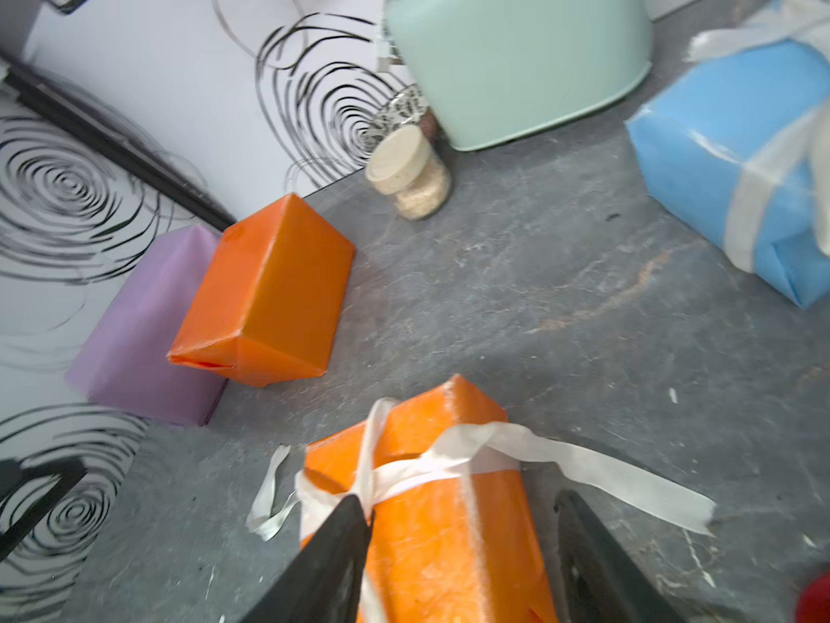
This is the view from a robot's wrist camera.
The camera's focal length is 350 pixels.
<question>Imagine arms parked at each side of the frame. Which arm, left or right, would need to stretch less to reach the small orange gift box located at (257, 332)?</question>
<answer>Left</answer>
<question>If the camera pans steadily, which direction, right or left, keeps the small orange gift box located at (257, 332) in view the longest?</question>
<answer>Left</answer>
